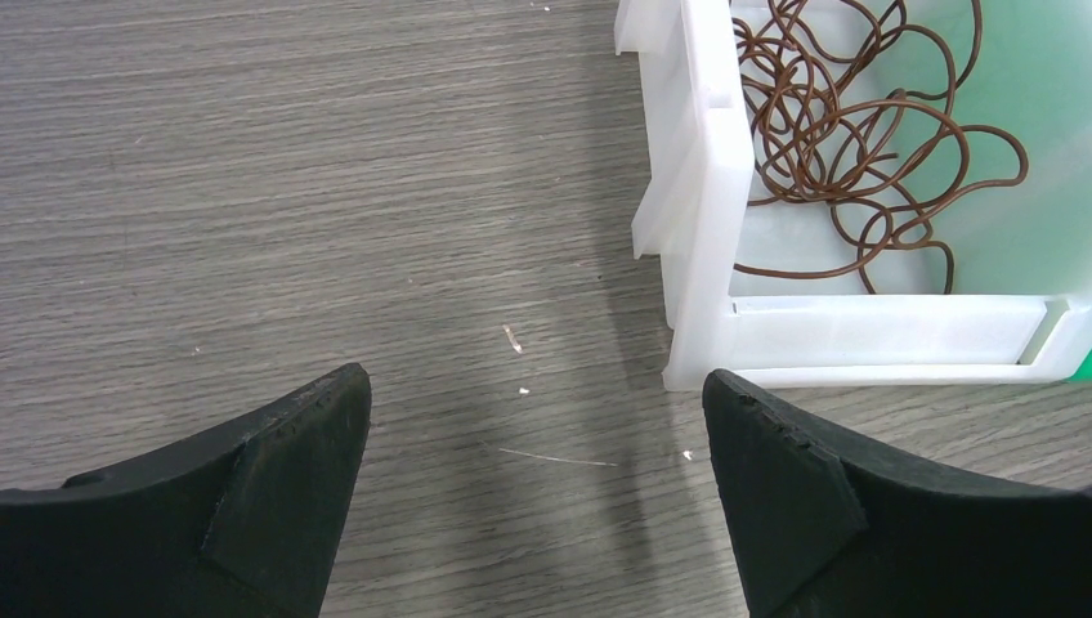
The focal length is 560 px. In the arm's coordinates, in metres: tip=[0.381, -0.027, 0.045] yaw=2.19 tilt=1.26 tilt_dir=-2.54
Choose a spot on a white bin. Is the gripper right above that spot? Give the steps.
White bin: at (797, 334)
Spot straight below the gripper: (533, 404)
Gap right in the image ~ 0.068 m
Gap up in the image ~ 0.009 m
Image right, in the arm's axes = (cos(yaw), sin(yaw)) = (cos(2.19), sin(2.19)) = (-0.580, 0.814)
Image up, in the arm's axes = (-sin(yaw), cos(yaw)) = (-0.814, -0.580)
Move = gap right * image right + gap up * image up = 0.068 * (-0.580, 0.814) + 0.009 * (-0.814, -0.580) = (-0.047, 0.050) m
Goal = tip + move = (0.381, -0.027) + (-0.047, 0.050) = (0.334, 0.023) m
Length of the move = sqrt((-0.047)**2 + 0.050**2) = 0.069 m
Lined up (within 0.02 m)? 0.069 >= 0.02, so no
